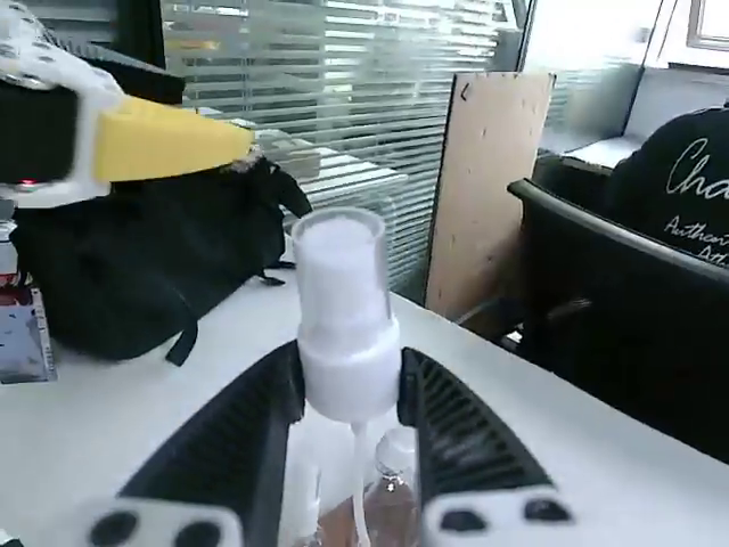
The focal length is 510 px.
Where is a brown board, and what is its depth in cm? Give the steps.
Position in the image: (490, 182)
Edge pixels: (461, 315), (505, 73)
Span in the image = √((505 − 461)² + (315 − 73)²) = 246 px
True span ≈ 59.6 cm
Depth = focal length × true span / span in the image = 510 × 59.6 / 246 = 123.6 cm
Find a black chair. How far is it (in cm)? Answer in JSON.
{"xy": [605, 320], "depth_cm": 60.9}
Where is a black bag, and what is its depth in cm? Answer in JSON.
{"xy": [137, 262], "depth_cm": 54.4}
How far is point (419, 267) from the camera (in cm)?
124.4
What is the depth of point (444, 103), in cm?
108.6
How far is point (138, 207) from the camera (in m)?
0.560
